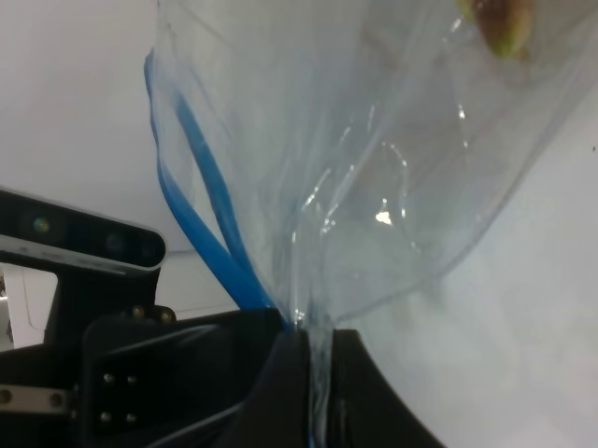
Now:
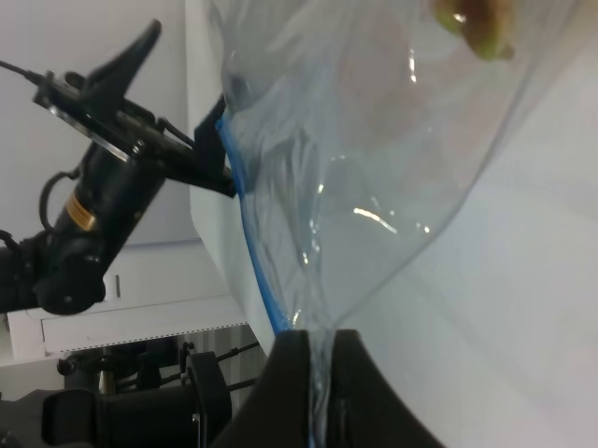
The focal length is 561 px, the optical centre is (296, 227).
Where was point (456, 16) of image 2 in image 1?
moved
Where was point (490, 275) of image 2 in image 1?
[487, 286]
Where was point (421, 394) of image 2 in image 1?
[422, 404]
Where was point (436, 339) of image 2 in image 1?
[436, 349]
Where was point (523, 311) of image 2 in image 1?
[520, 321]
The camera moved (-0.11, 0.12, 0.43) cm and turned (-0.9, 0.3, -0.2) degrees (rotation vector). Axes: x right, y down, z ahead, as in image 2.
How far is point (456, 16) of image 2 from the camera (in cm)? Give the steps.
Match in image 1: it moved, so can't triangulate
Depth: about 24.2 cm
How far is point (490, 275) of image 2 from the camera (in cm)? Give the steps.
Match in image 1: (487, 286)
Lens distortion: small
Corrected for the turn = (487, 286) rotated by (0.9, -0.3, 0.2) degrees = (483, 278)
Parallax in x = 483 - 490 = -7 px, too small to triangulate
Depth: about 23.2 cm
